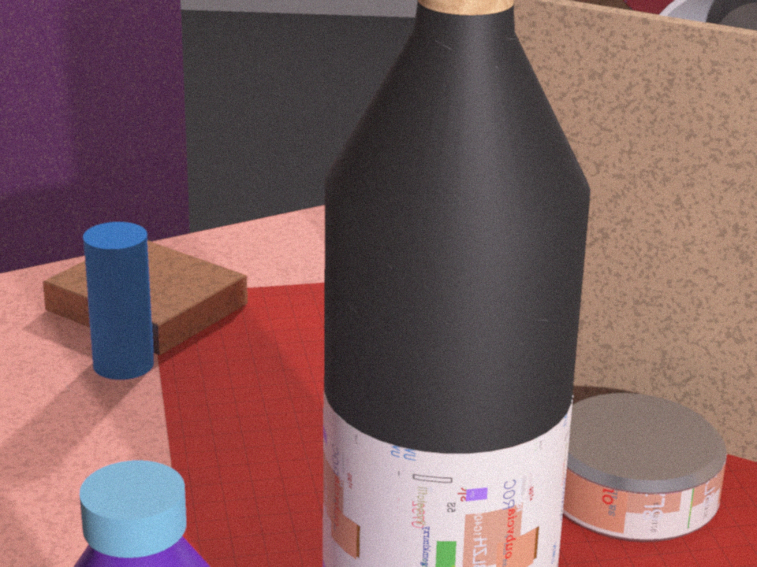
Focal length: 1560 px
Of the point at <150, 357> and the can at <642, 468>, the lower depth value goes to the can at <642, 468>.
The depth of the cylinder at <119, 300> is 828 millimeters.
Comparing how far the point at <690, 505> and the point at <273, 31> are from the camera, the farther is the point at <273, 31>.
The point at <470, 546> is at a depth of 529 millimeters.
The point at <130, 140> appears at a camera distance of 2053 millimeters.
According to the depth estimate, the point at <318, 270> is 974 millimeters from the camera.
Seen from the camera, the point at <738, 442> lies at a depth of 790 millimeters.
